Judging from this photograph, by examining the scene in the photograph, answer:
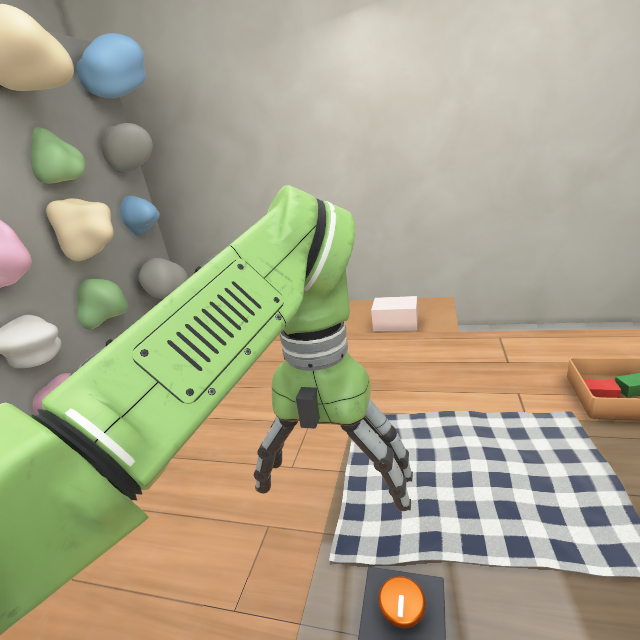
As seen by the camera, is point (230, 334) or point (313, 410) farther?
point (313, 410)

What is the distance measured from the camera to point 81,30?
2545 millimetres

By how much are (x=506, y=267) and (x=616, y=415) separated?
1970mm

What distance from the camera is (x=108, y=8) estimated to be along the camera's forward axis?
2451 millimetres

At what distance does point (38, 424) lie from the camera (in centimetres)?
17.3

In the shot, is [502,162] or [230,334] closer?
[230,334]

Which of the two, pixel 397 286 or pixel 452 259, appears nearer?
pixel 452 259

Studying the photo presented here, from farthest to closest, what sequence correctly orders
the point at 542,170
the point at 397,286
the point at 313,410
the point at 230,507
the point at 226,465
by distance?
the point at 397,286 > the point at 542,170 > the point at 226,465 > the point at 230,507 > the point at 313,410

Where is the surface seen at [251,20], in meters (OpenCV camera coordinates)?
(-0.396, -1.733, 2.295)

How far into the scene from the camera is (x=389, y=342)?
45.75 inches

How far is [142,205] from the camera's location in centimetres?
223.1

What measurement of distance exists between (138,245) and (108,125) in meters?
0.663

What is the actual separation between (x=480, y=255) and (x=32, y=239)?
244.1cm

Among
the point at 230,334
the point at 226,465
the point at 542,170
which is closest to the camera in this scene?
the point at 230,334

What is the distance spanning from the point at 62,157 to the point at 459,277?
2.296 meters

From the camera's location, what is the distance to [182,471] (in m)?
0.796

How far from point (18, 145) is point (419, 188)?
2064 mm

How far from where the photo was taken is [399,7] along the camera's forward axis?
2.107 m

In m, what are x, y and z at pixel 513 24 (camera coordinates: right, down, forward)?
(0.988, -1.509, 2.026)

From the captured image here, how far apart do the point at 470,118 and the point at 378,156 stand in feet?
1.793

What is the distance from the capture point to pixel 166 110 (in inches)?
103.69

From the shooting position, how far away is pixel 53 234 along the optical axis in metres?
1.863

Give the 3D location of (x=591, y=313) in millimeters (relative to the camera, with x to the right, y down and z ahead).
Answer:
(1738, -42, 2540)
